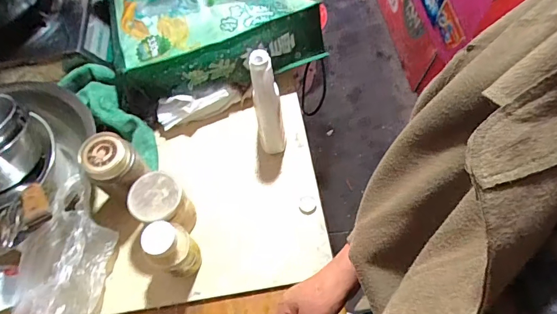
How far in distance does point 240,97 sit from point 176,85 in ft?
0.41

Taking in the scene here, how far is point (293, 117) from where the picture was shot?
740 millimetres

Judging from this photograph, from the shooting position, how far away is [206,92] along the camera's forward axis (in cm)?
73.7

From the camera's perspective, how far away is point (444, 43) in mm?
1302

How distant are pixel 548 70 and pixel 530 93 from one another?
13mm

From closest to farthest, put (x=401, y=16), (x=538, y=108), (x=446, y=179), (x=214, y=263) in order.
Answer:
(x=538, y=108)
(x=446, y=179)
(x=214, y=263)
(x=401, y=16)

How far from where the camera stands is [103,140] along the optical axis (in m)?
0.60

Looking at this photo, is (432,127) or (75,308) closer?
(432,127)

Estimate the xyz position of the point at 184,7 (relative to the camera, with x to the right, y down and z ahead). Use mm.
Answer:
(-177, -280, 748)

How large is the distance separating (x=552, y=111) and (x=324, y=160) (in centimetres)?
139.1

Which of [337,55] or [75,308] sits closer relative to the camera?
[75,308]

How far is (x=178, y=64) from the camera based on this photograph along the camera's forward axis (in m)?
0.69

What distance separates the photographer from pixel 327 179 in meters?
1.60

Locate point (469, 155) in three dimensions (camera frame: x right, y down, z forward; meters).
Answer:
(0.097, -0.001, 0.202)

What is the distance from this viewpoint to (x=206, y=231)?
0.69 metres

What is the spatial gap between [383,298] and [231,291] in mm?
370

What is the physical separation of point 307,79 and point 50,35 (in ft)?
3.11

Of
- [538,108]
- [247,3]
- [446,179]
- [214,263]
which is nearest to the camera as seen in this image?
[538,108]

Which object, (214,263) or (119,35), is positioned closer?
(214,263)

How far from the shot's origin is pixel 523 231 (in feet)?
0.62

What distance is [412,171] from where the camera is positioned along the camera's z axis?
31.9cm

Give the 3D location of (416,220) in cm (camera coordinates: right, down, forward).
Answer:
(10.6, 4.9, 30.6)

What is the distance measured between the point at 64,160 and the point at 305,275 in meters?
0.50
